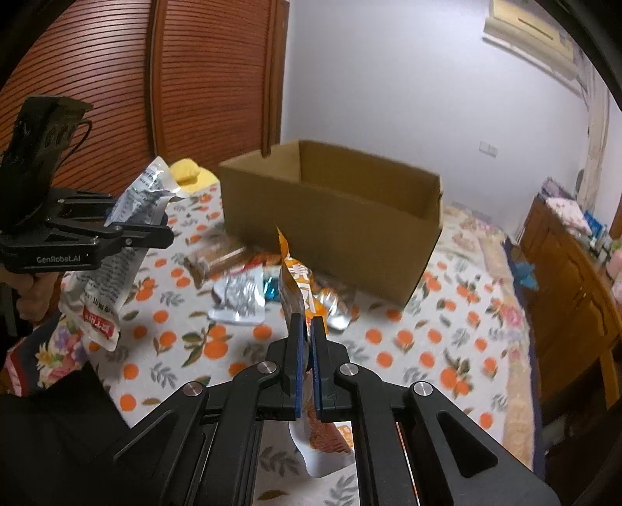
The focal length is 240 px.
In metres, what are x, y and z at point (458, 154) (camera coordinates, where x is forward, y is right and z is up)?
(1.562, 1.290, 0.867)

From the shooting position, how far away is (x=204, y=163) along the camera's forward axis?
969 millimetres

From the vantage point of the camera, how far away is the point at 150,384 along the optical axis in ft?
0.589

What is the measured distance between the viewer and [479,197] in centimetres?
165.0

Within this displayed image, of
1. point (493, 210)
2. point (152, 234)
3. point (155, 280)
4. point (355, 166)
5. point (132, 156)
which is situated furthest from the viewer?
point (493, 210)

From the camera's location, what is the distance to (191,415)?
54mm

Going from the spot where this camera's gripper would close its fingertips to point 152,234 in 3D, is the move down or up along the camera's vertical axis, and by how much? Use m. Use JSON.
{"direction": "up", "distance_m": 0.054}

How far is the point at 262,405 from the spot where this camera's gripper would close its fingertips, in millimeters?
66

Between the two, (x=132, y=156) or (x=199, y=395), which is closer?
(x=199, y=395)

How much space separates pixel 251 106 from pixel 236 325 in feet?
3.984

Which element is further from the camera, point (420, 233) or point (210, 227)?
point (210, 227)

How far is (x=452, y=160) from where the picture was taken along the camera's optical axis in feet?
5.329

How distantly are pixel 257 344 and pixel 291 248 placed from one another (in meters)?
0.144

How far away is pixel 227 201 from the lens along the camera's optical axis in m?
0.345

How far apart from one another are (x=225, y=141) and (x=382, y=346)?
1134mm

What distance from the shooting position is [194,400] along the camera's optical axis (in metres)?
0.060

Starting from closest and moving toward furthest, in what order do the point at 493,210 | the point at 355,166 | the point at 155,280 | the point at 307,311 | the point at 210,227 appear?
the point at 307,311, the point at 155,280, the point at 210,227, the point at 355,166, the point at 493,210

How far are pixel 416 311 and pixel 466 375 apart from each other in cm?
11.1

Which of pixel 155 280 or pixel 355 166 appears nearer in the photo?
pixel 155 280

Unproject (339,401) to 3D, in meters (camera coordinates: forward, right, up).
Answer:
(0.068, 0.011, -0.047)

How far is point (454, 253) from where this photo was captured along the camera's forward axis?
2.917 feet

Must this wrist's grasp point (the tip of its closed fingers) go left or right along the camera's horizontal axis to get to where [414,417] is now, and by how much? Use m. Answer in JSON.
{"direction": "right", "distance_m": 0.034}

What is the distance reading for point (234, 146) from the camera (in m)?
1.096

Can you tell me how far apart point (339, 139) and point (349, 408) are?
7.498 ft

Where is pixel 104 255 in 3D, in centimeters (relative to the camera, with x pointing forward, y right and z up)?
(11.6, -13.1, 0.2)

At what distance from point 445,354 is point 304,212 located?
0.798ft

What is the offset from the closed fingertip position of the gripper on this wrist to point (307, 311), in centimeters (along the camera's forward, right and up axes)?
(0.0, 0.0, 0.7)
